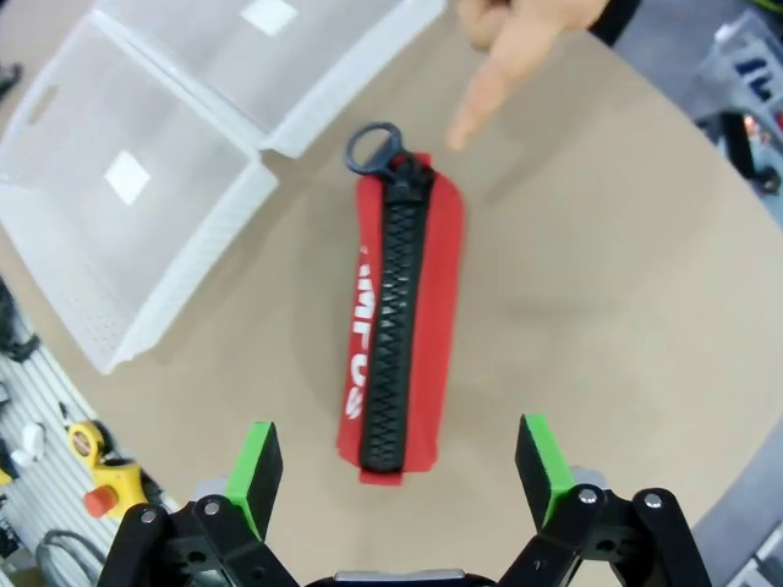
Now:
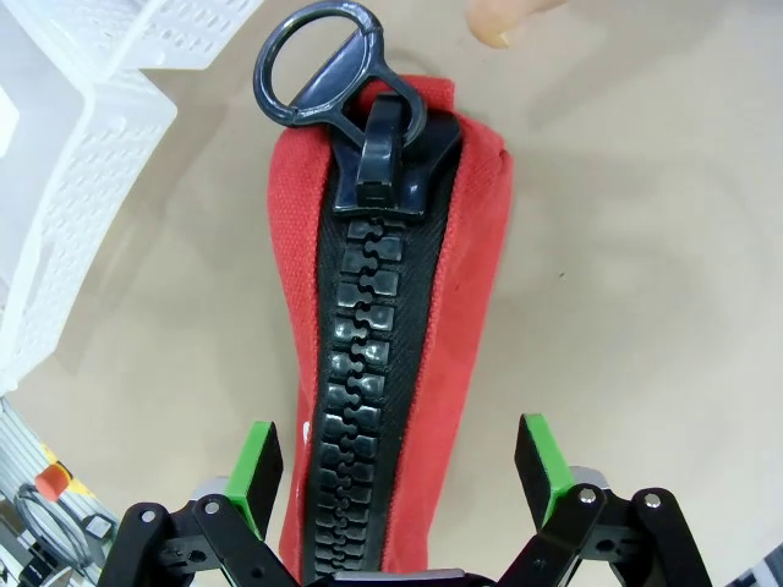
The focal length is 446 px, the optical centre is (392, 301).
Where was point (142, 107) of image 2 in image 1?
[266, 173]
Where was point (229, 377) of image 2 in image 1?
[300, 350]
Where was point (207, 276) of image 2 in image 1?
[291, 282]
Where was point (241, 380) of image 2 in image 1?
[308, 352]
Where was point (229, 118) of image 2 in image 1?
[310, 187]
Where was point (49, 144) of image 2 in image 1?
[175, 199]
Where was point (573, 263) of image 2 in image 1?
[507, 257]
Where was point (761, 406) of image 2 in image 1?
[666, 346]
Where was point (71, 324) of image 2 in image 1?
[175, 325]
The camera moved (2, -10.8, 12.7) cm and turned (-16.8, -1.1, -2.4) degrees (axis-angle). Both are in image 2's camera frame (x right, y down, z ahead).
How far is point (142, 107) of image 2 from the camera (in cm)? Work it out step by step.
In image 1: (266, 173)
Lens distortion: too large to triangulate
Depth ≈ 15.2 cm
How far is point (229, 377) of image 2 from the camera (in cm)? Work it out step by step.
In image 1: (300, 350)
Lens distortion: too large to triangulate
Depth ≈ 22.6 cm
